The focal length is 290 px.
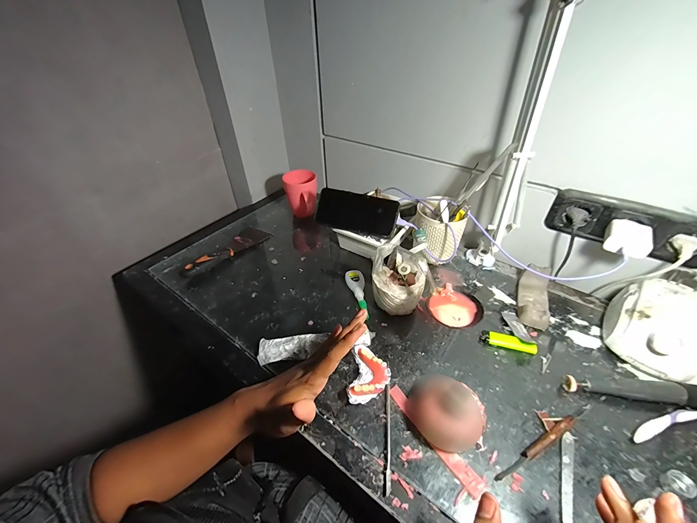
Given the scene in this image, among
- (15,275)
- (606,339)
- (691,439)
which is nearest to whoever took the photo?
(691,439)

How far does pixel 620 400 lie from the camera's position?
0.396 meters

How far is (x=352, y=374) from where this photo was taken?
1.415 feet

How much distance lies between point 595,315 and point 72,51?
3.083 ft

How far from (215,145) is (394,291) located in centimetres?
58.3

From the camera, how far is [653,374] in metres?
0.411

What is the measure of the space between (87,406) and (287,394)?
0.703 metres

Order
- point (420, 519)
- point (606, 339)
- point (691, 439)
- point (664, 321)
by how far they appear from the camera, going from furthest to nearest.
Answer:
point (606, 339) > point (664, 321) > point (691, 439) > point (420, 519)

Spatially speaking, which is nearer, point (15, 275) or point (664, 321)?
point (664, 321)

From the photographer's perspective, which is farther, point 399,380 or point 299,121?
point 299,121

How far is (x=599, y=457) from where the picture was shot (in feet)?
1.147

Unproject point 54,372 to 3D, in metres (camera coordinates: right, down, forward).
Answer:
(-0.649, 0.244, 0.648)

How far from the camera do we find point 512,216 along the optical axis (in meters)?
0.515

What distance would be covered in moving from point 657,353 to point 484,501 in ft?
1.177

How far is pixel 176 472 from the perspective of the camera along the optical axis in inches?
13.71

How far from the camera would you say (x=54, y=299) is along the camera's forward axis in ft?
1.925

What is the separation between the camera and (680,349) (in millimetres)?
395

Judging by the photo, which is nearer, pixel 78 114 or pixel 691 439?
pixel 691 439

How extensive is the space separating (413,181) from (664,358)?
19.57 inches

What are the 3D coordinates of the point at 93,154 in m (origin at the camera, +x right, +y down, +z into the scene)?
(-0.475, -0.199, 0.548)

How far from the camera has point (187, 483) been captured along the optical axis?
1.178ft

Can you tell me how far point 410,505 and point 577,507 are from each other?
0.590ft

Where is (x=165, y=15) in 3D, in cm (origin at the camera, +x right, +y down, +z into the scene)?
(-32.3, -43.2, 51.9)
